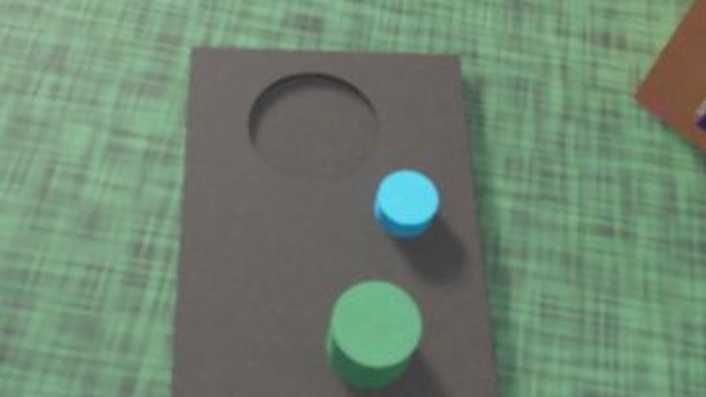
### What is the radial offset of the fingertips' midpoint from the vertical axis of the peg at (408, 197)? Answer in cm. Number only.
12

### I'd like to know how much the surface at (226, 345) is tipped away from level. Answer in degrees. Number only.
0

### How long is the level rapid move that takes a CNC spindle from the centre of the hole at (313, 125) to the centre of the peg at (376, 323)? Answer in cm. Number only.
9

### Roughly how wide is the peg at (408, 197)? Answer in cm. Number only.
2

